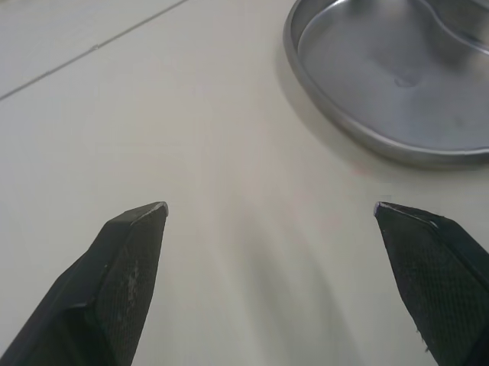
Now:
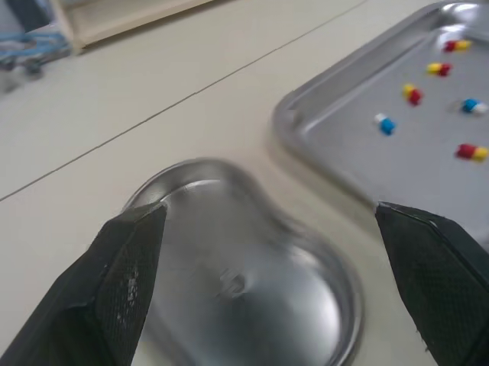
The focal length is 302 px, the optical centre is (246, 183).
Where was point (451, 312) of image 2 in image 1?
on the gripper
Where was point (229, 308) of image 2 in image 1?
[402, 101]
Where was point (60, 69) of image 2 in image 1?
out of view
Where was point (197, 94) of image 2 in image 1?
out of view
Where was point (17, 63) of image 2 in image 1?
out of view
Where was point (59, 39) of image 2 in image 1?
out of view
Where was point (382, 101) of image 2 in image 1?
out of view
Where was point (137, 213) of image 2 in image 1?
on the gripper
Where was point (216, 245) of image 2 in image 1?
[390, 50]
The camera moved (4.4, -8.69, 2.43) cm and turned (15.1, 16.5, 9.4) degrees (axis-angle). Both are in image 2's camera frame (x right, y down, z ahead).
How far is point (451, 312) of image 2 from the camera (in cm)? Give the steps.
Same point in image 1: it moves with the camera, so can't triangulate
Depth ≈ 6.5 cm
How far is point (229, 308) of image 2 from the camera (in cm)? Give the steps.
Same point in image 1: (402, 101)
Lens distortion: small
Corrected for the turn = (402, 101) rotated by (-15.1, -16.5, -9.4) degrees = (293, 172)
Shift in y = 172 - 308 = -136 px
Pixels from centre = 172 - 183 = -11 px
Depth = (focal length · move down - pixels from centre · move ahead) / shift = (302 · (-8.69) - (-11) · 2.43) / (-136) = (-2624.38 - (-26.73)) / (-136) = -2597.65 / (-136) = 19.1 cm
